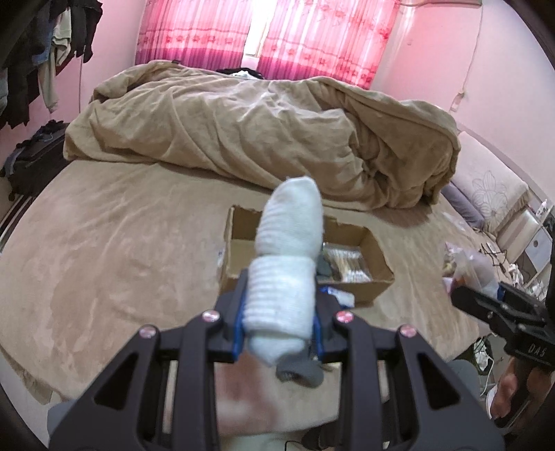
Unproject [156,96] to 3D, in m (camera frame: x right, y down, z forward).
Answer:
(-0.298, -0.318, 0.401)

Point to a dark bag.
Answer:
[34, 156]

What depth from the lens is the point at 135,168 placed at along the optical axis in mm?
430

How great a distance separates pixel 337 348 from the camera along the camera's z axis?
66mm

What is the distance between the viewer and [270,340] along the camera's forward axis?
7.7cm

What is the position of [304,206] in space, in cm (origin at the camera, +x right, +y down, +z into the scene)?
(1.3, -0.8, 10.0)

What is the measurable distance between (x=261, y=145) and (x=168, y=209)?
23.8 cm

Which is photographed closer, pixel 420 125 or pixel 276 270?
pixel 276 270

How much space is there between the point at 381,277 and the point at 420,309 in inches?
6.11

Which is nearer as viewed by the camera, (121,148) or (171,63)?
(121,148)

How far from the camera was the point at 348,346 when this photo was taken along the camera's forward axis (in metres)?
0.064

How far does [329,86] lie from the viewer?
0.533m

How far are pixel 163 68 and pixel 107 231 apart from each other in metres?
0.600

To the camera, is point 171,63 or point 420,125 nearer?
point 420,125

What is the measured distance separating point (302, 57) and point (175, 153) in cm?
256.4

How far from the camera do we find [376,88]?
2.387 meters

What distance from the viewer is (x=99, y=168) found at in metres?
0.393

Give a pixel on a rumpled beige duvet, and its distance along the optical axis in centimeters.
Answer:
[259,127], 44.3 centimeters

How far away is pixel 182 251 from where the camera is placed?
0.309 metres
